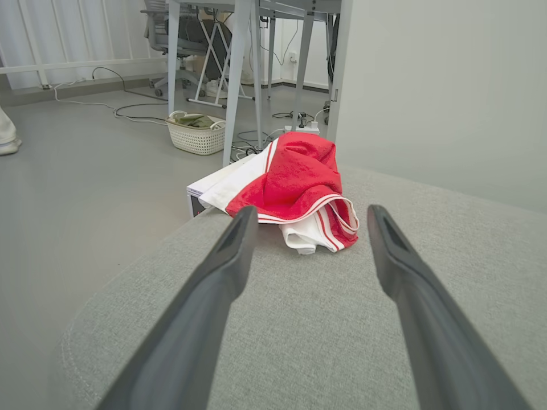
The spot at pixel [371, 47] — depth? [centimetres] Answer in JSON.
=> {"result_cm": 63.6}
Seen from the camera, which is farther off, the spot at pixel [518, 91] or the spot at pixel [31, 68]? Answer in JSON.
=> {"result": "spot at pixel [31, 68]"}
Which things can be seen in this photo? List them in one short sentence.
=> In view are two gripper fingers, a red and white cloth, a grey upholstered surface, a white basket, a desk, an office chair, cables and a pale panel.
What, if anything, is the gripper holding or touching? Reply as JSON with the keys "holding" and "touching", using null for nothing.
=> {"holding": null, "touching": null}
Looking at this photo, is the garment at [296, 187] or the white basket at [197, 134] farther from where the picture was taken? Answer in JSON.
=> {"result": "white basket"}
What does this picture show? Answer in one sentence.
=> A gripper's two open grey fingers point toward a crumpled red and white cloth on a light grey surface, with a desk, a chair and a basket in the room behind.
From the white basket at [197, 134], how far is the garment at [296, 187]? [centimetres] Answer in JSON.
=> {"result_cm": 117.0}
